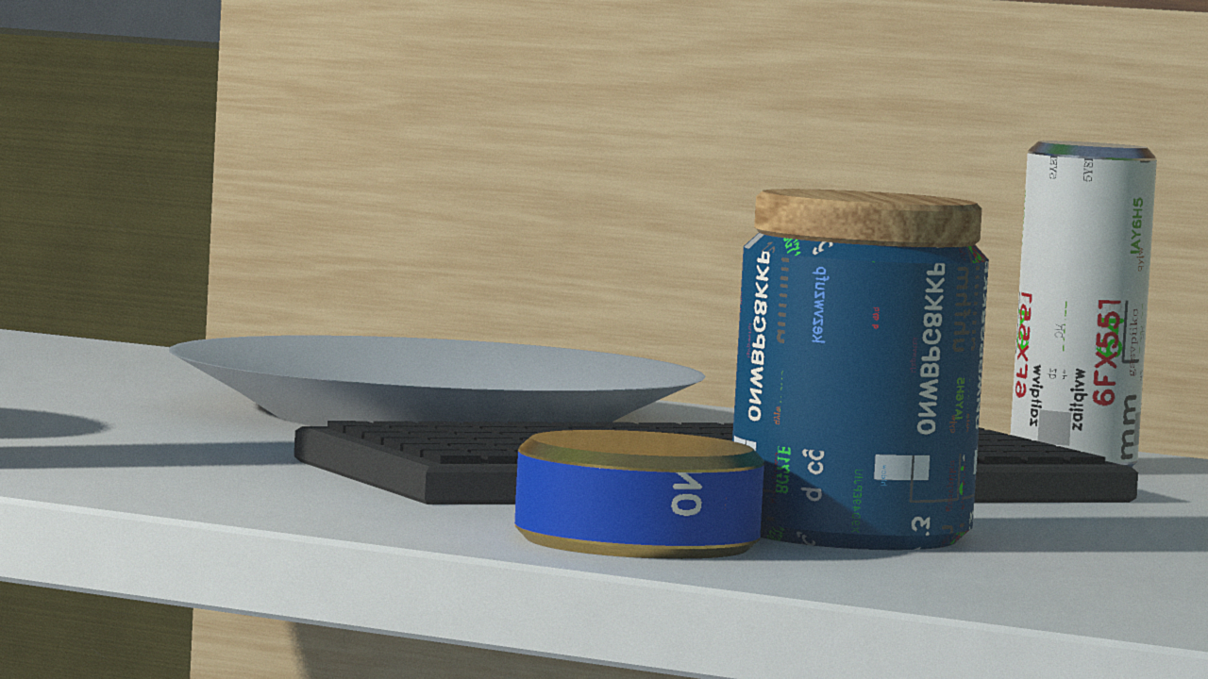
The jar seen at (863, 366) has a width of 0.3 ft.
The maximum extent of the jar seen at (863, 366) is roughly 0.4 ft.
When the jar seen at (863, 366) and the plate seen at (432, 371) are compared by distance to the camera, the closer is the jar.
